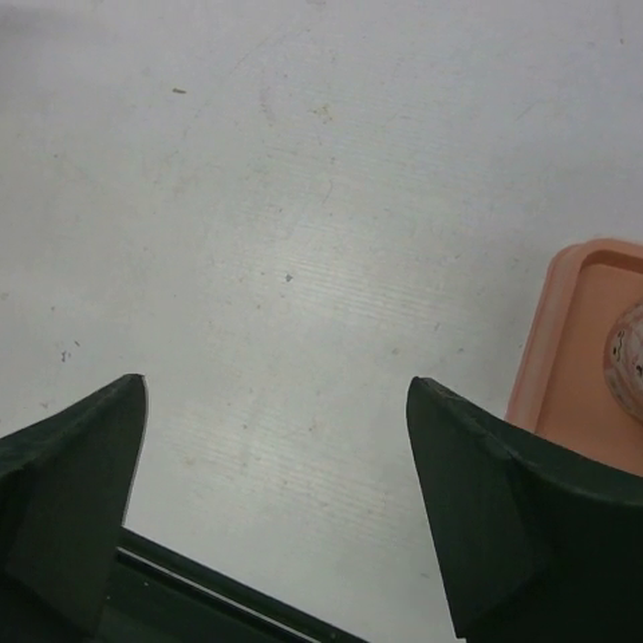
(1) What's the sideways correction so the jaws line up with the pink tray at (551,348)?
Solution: Right by 15.7 cm
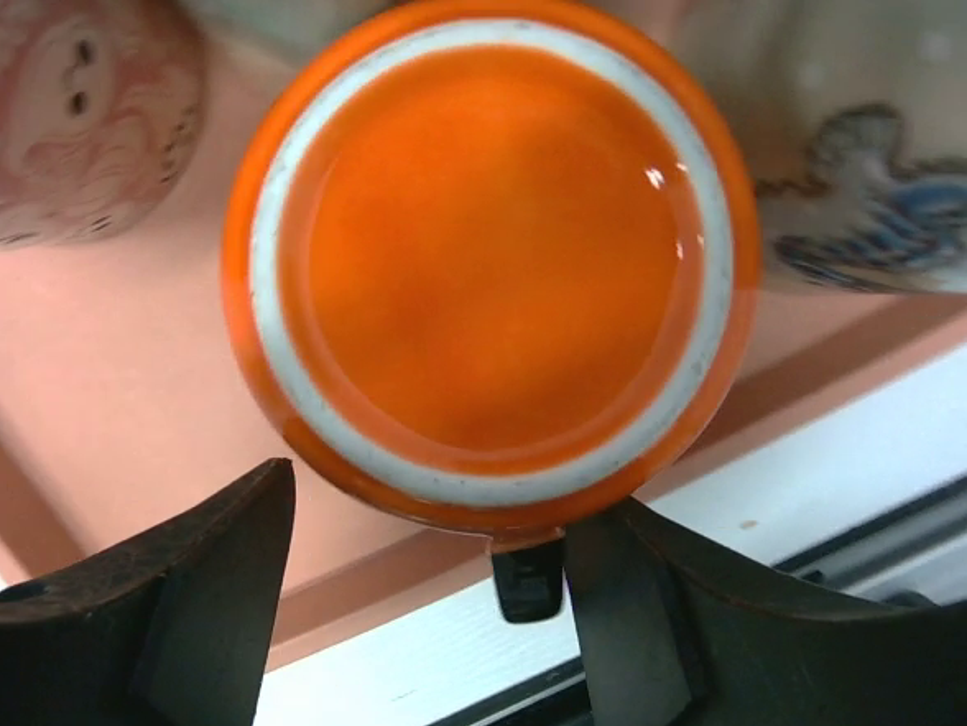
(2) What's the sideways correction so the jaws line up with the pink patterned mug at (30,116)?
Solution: Left by 6.6 cm
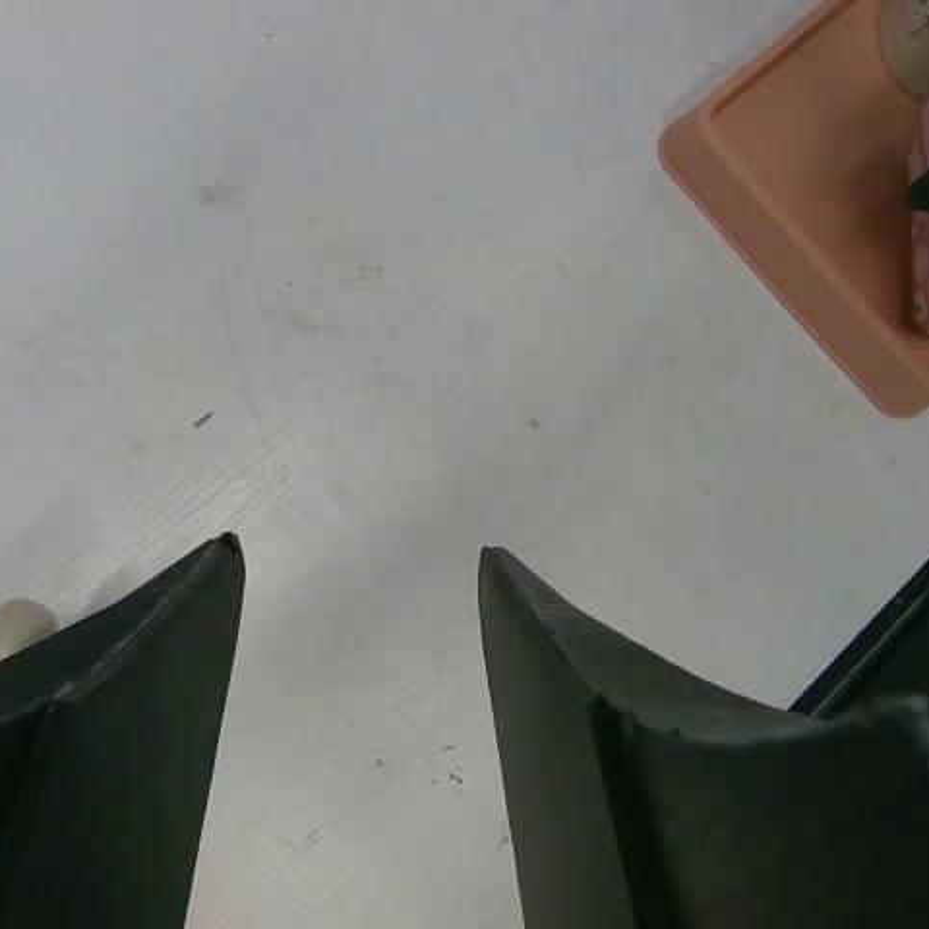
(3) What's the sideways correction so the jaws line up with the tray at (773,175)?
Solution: Right by 23.2 cm
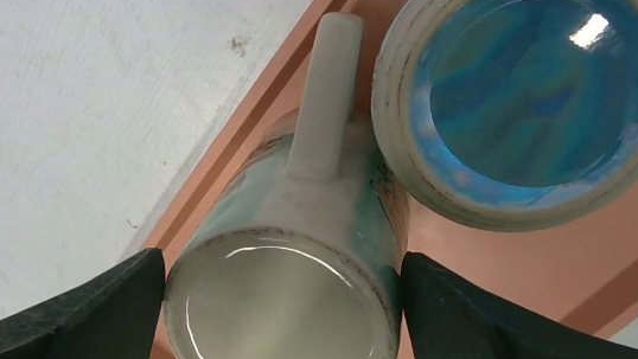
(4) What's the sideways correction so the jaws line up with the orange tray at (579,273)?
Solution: Right by 16.3 cm
